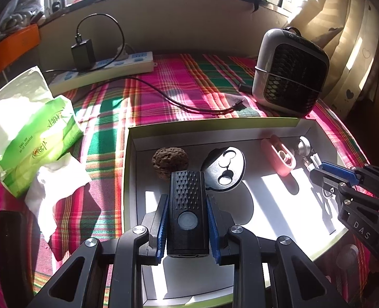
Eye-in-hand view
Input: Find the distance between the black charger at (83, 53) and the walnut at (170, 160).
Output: 12.1 inches.
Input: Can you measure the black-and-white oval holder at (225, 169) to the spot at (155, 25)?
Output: 17.7 inches.
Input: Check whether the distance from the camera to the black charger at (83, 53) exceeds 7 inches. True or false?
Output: True.
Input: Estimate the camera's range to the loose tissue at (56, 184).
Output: 4.5 inches.
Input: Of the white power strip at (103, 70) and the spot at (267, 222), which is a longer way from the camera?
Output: The white power strip at (103, 70).
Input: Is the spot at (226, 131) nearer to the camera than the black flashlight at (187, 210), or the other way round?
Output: The black flashlight at (187, 210).
